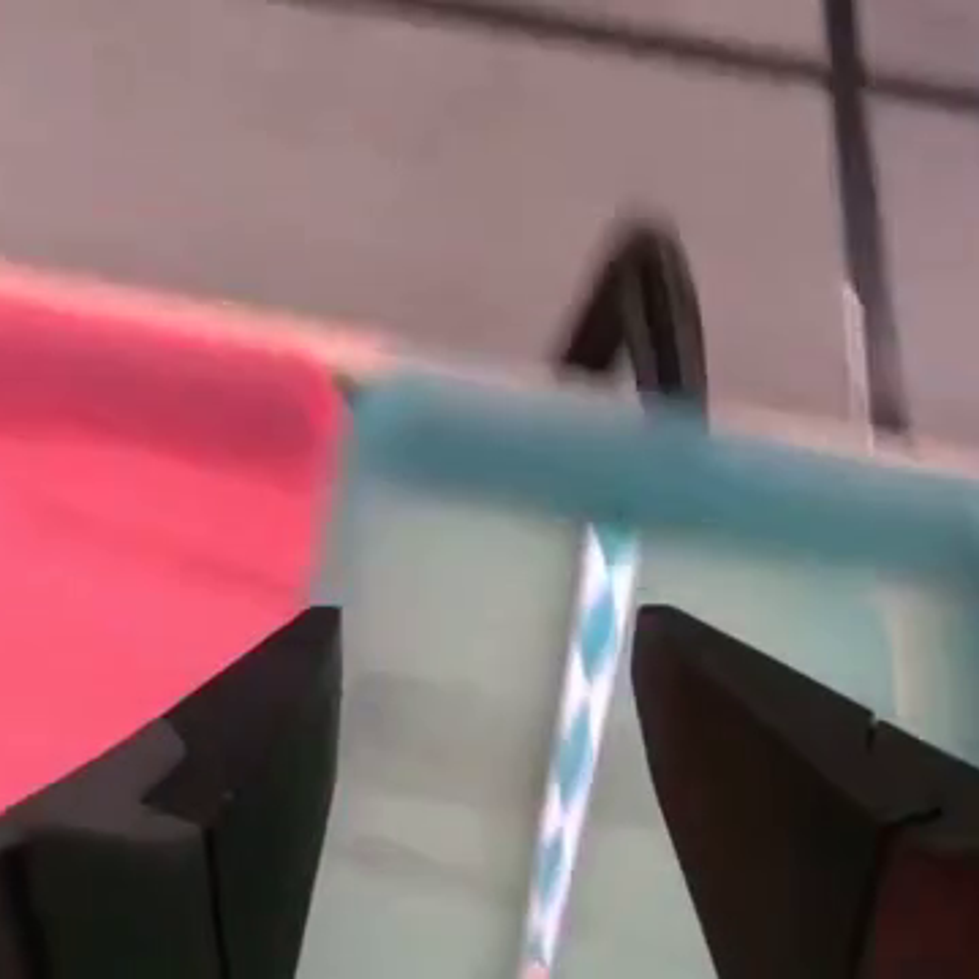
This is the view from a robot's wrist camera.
[request] Left or right: where is the teal-and-white striped straw relative to the jaws?
[reply] Right.
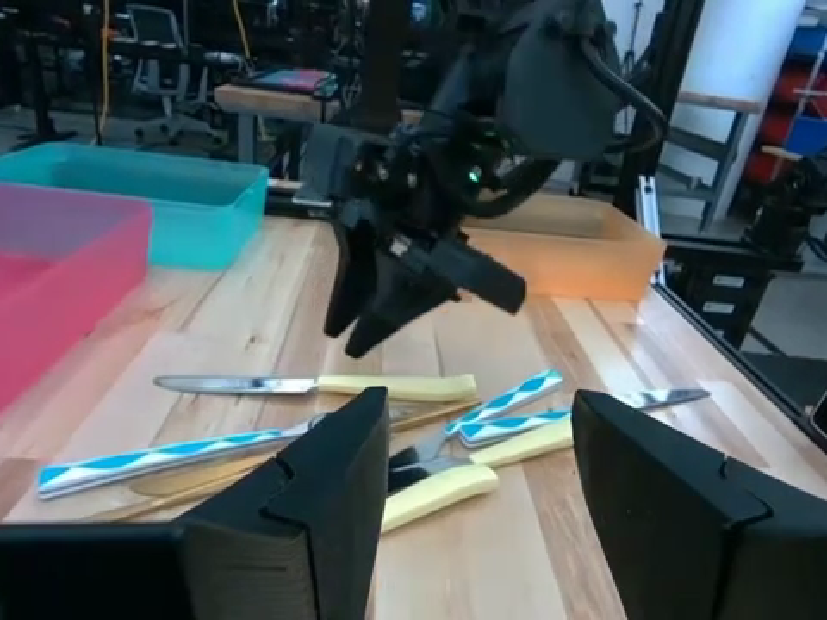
[request] Left or right: where is the yellow-handled knife near x=410, y=388 relative to the jaws?
[reply] Left.
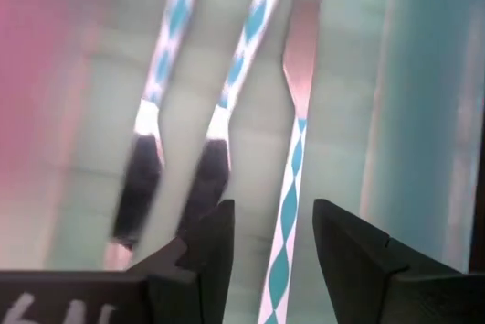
[request] Left or right: where is the blue-patterned utensil near x=302, y=32 relative to the jaws?
[reply] Right.
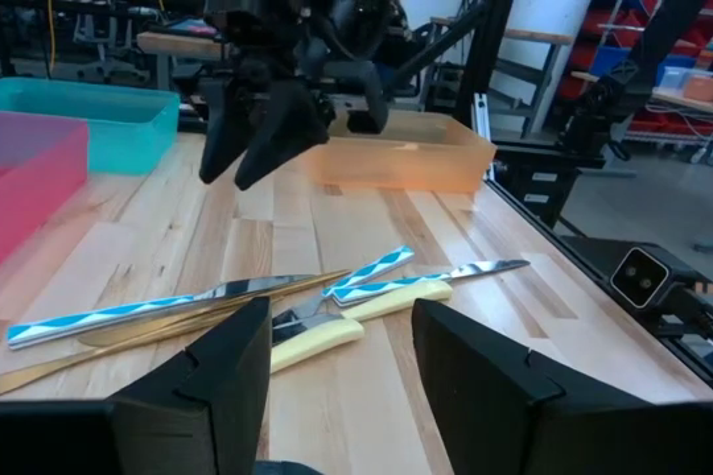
[request] Left or right: where is the yellow handle near x=382, y=302 relative to the jaws?
[reply] Right.
